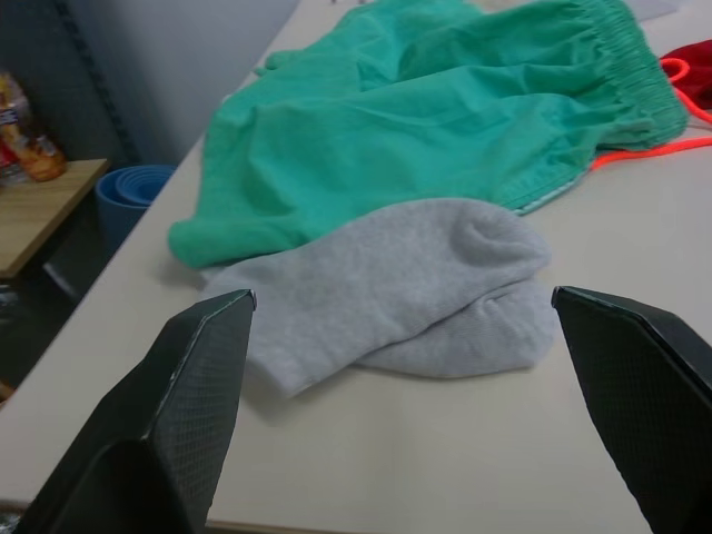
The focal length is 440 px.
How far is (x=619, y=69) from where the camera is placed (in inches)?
11.32

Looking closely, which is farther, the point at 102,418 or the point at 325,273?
the point at 325,273

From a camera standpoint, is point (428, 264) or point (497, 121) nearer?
point (428, 264)

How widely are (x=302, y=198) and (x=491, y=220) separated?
0.358 feet

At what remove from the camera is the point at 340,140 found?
0.28 m

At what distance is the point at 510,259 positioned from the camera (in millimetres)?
202

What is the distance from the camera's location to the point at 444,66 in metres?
0.34

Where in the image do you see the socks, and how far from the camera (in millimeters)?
[389,296], 194 millimeters

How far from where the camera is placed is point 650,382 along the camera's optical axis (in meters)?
0.07

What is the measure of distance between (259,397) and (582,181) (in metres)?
0.23

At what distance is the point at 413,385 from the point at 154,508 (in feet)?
0.42

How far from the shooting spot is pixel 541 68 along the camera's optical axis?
1.013ft

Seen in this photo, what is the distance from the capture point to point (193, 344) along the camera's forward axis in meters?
0.07

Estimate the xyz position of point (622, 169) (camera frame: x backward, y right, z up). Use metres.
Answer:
(-0.276, 0.169, 0.061)

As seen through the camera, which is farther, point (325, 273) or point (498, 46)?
point (498, 46)

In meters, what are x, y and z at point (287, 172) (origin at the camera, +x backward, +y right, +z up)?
(-0.276, -0.043, 0.058)

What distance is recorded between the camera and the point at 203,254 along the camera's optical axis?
0.23 meters

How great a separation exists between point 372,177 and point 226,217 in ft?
0.30
